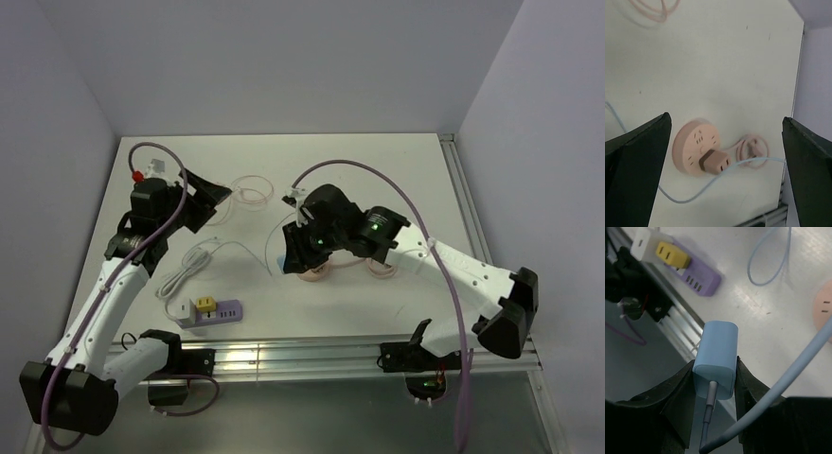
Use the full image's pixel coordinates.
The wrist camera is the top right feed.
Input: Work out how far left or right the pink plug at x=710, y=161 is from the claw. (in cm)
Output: 4.1 cm to the left.
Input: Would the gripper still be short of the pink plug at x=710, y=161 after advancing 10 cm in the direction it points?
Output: Nope.
